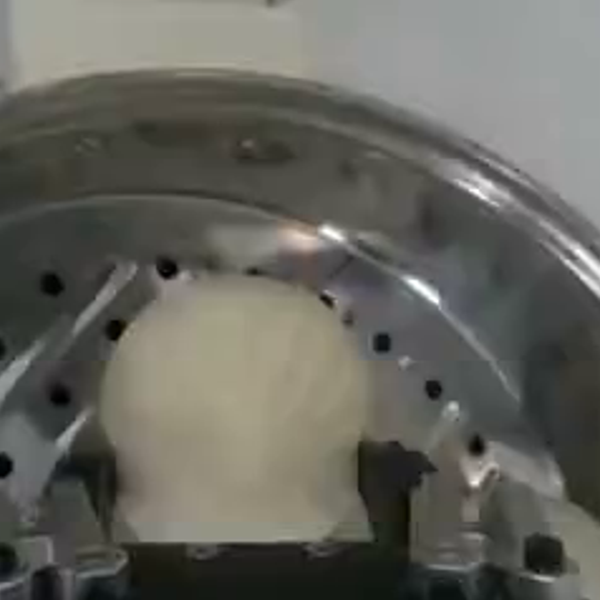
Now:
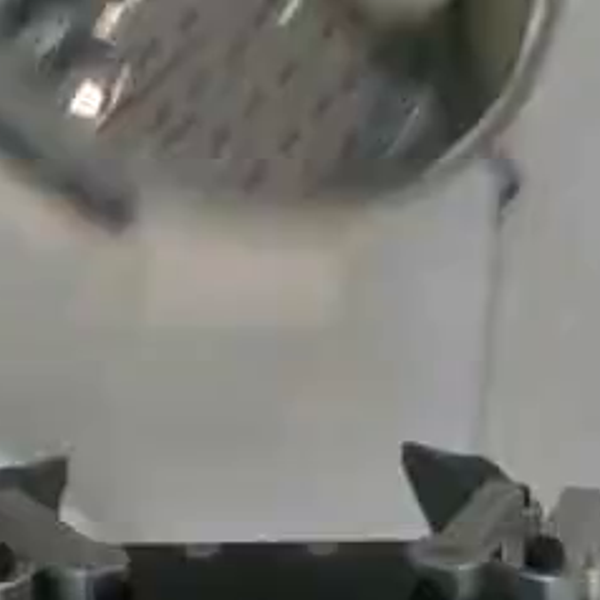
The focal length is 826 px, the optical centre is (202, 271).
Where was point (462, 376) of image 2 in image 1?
out of view
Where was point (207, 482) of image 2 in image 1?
out of view
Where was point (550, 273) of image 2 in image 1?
out of view
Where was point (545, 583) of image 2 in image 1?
on the gripper
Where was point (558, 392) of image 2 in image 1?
out of view
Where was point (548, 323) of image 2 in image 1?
out of view
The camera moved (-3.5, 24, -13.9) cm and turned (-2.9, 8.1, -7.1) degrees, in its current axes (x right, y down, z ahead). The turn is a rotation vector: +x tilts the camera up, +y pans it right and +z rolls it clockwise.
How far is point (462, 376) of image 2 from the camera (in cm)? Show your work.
Match in image 1: out of view, so can't triangulate
Estimated depth ≈ 58.2 cm
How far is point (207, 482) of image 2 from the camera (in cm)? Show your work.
Match in image 1: out of view, so can't triangulate
Estimated depth ≈ 48.9 cm
